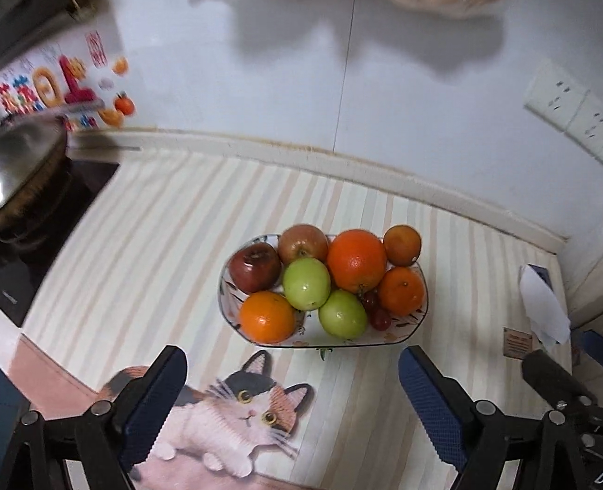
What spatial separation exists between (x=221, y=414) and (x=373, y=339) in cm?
20.3

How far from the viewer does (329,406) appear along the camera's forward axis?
297 mm

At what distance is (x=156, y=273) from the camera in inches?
15.00

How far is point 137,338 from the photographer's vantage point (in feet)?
1.068

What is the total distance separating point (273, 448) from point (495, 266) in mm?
453

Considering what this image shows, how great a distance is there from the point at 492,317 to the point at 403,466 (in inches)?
10.34

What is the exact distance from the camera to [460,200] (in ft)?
1.494

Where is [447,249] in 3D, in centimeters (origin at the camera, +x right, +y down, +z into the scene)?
(24.3, 0.3, 43.4)

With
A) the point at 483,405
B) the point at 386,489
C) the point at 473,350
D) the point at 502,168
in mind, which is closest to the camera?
the point at 483,405

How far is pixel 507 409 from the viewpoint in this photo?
28.6 centimetres

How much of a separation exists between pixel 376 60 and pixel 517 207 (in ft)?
1.204

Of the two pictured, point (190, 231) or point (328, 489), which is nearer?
point (328, 489)

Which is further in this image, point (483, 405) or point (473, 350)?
point (473, 350)

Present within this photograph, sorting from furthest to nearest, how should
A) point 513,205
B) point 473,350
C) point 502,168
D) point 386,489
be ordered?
point 513,205 > point 502,168 > point 473,350 > point 386,489

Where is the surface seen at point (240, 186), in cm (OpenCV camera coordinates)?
(-10.4, -10.2, 48.2)

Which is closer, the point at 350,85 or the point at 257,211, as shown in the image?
the point at 350,85

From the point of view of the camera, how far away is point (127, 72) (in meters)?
0.396

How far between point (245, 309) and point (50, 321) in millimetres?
349

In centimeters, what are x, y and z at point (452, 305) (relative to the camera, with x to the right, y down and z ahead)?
(22.7, 8.6, 37.8)

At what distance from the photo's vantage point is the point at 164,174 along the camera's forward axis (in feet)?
1.625

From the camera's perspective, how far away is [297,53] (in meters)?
0.338

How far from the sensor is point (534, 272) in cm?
38.3

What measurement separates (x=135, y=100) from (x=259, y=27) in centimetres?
30.4
